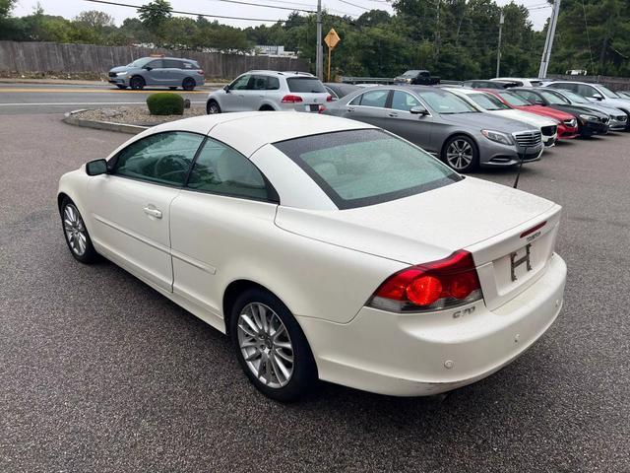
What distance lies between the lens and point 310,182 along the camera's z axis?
8.80 ft

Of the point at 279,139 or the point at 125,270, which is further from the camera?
the point at 125,270

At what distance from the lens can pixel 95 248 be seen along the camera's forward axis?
4320 millimetres

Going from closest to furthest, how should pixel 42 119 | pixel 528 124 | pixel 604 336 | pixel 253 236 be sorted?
pixel 253 236 → pixel 604 336 → pixel 528 124 → pixel 42 119

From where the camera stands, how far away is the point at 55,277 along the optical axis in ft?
14.3

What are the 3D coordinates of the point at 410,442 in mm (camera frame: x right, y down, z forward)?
(477, 1024, 2500)

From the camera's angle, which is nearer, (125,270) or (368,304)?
(368,304)

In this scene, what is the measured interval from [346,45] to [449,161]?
124ft

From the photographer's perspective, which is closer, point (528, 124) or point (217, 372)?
point (217, 372)

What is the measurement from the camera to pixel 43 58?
110 ft

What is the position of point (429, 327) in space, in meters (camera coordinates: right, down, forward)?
(0.50, 0.40, 2.20)

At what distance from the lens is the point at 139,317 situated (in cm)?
370

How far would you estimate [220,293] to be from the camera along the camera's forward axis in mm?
2928

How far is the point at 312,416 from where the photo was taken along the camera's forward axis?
269 centimetres

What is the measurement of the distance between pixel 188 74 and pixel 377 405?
27.9m

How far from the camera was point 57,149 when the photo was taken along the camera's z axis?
10516mm

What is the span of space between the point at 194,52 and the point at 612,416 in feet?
138

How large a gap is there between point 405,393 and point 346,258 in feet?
2.18

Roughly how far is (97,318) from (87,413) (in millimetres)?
1116

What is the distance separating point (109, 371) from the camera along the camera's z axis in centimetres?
303

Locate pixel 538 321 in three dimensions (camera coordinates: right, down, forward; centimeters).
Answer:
(116, 44, 260)

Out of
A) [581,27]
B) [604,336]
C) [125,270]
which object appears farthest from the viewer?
[581,27]

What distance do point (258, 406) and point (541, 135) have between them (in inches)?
353
